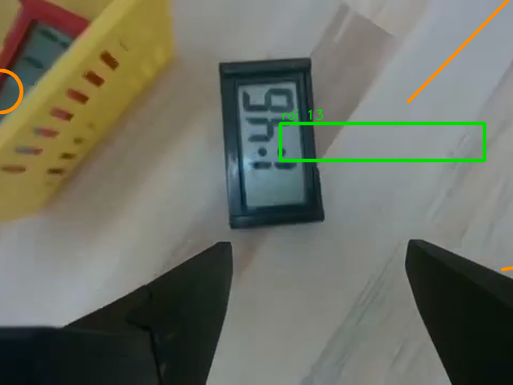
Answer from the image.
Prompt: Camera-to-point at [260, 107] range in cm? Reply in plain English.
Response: 13.2 centimeters or so.

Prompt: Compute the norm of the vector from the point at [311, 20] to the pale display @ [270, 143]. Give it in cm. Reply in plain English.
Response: ~6.1 centimeters

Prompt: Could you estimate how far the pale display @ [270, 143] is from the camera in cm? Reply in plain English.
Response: About 13.1 centimeters from the camera.

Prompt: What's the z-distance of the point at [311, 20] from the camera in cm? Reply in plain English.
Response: It's 14.7 centimeters away.

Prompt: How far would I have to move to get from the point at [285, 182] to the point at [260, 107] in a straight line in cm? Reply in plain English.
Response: 3.0 centimeters or so.

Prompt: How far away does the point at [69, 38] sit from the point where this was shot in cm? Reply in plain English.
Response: About 14.1 centimeters from the camera.

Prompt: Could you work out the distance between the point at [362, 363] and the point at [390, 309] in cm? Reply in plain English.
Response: The distance is about 2.4 centimeters.

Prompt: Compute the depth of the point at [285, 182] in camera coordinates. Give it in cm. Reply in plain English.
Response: The depth is 12.9 centimeters.

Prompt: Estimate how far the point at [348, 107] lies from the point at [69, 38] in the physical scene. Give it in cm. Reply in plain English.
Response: Straight line: 11.3 centimeters.

